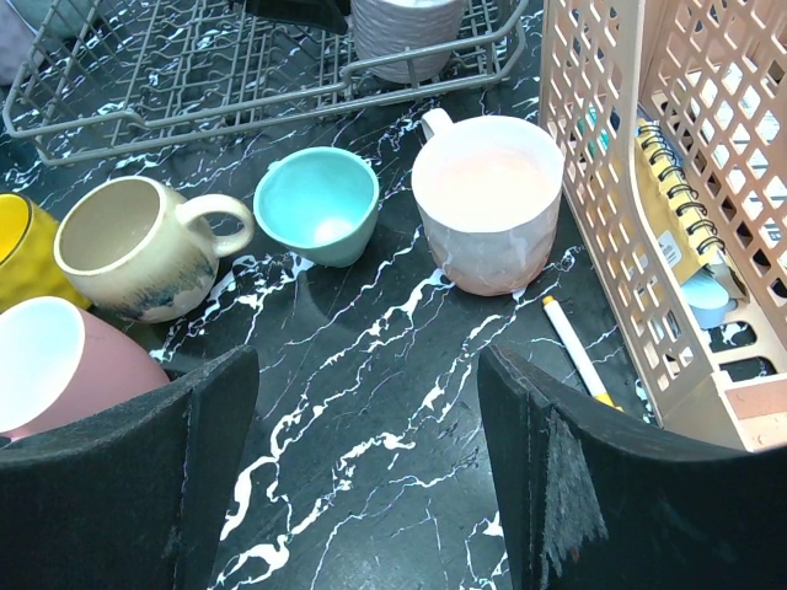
Which side of the cream-pink cup at pixel (486, 204) needs a block so the teal cup at pixel (317, 204) can't slide sideways into it, left or right, from the camera's view? left
Suppose the teal cup at pixel (317, 204) is pushed on its right side, camera view. Does it slide toward the pink cup at pixel (51, 361)? yes
